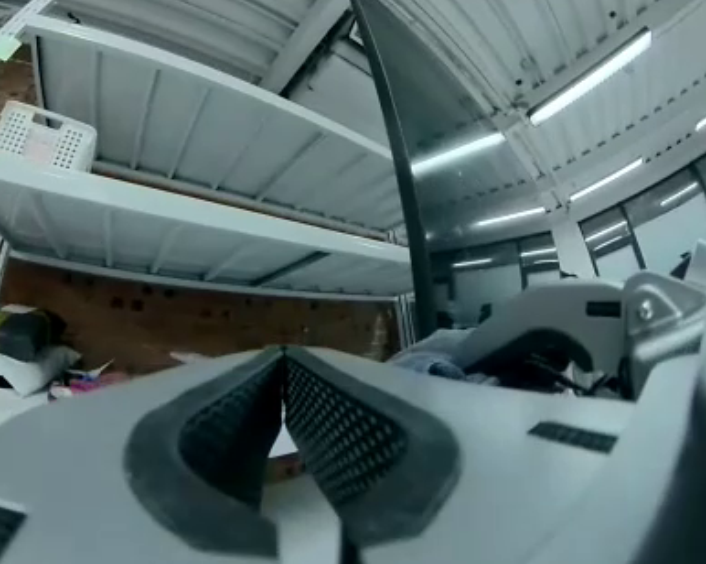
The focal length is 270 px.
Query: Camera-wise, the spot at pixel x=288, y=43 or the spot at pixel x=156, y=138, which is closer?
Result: the spot at pixel x=156, y=138
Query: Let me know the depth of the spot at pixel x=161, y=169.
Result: 822 millimetres
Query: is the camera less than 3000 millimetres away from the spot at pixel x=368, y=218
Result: yes
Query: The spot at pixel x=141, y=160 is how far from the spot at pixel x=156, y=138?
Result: 162 millimetres
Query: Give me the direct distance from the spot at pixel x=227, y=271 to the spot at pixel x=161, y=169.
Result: 494 millimetres
